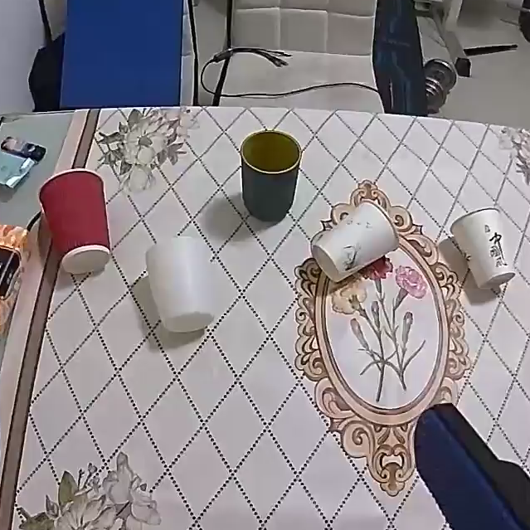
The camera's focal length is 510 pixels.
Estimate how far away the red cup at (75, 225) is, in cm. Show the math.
True size: about 13.5 cm
Endpoints: (69, 170), (81, 274)
Apparent size = sqrt((81 - 69)^2 + (274 - 170)^2) = 105 px
Depth = focal length * true size / apparent size = 510 * 13.5 / 105 = 65.6 cm
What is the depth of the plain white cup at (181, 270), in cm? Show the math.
True size: about 11.0 cm
Endpoints: (175, 237), (193, 331)
Apparent size = sqrt((193 - 175)^2 + (331 - 237)^2) = 96 px
Depth = focal length * true size / apparent size = 510 * 11.0 / 96 = 58.4 cm
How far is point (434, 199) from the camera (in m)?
0.676
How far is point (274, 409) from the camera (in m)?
0.537
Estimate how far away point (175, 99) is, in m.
1.180
